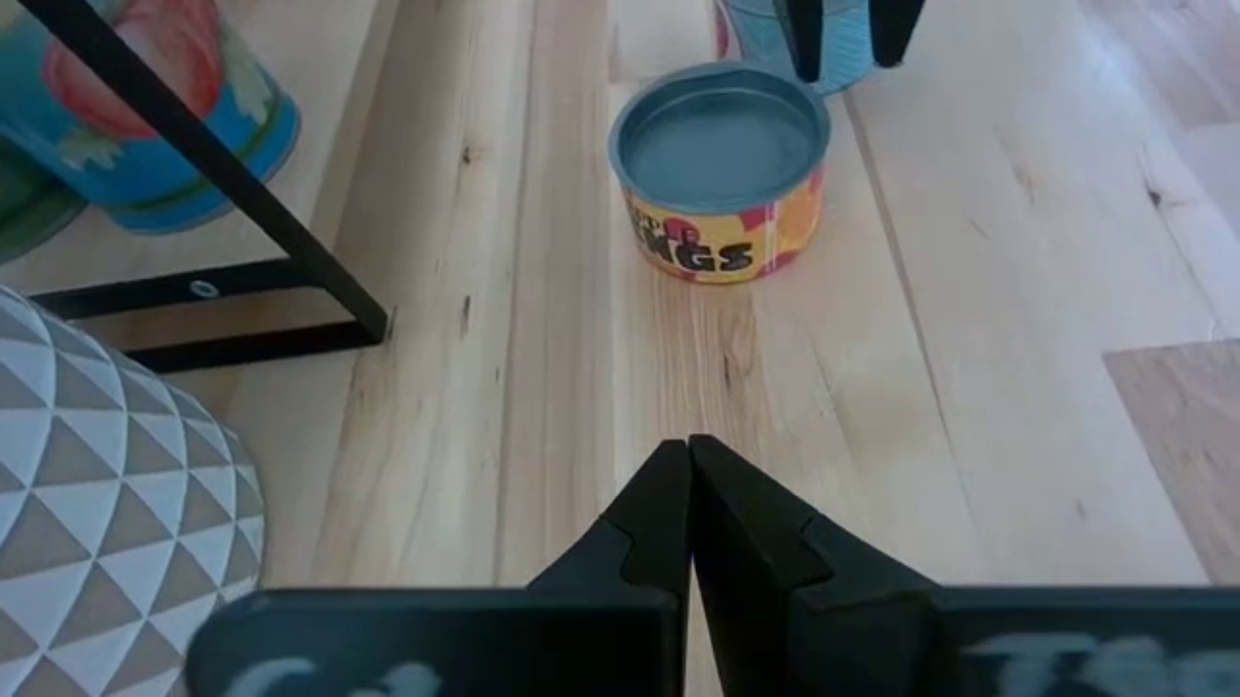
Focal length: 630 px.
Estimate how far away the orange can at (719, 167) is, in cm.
20.6
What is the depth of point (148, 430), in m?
0.150
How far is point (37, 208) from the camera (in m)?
0.194
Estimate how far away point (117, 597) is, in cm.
13.2
